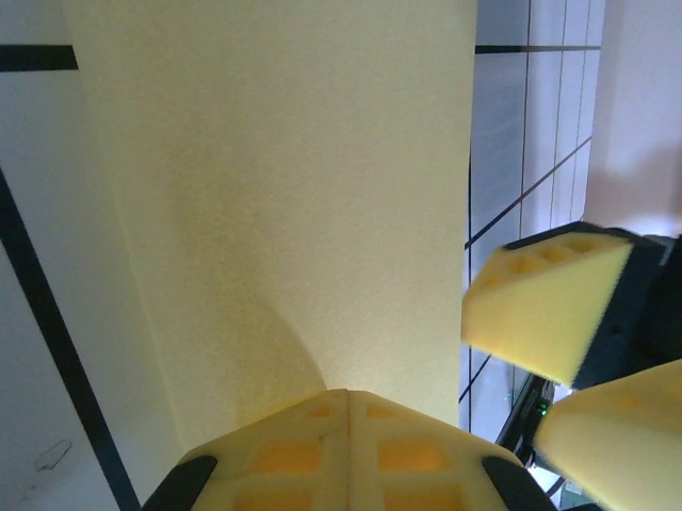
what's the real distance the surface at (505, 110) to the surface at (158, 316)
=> 24.0 cm
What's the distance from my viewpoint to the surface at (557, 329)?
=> 14.5 cm
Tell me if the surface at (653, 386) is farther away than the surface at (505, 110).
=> no
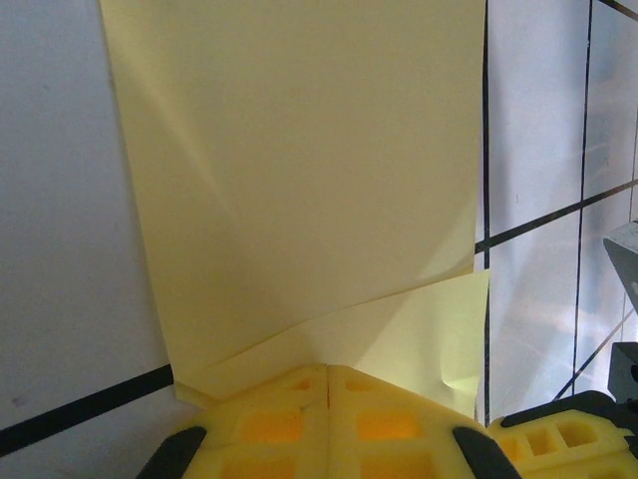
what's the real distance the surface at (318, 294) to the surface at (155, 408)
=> 4.1 cm
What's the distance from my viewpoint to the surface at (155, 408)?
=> 7.0 cm
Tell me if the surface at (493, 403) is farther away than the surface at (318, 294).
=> yes
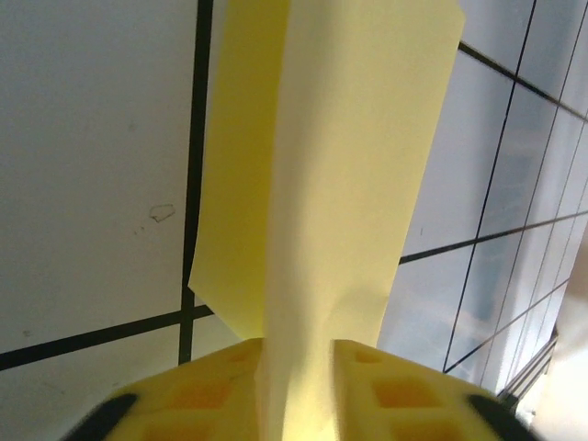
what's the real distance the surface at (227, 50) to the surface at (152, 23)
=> 1.9 cm
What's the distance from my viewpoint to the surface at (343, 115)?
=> 10.6 cm
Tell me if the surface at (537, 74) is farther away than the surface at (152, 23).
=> yes
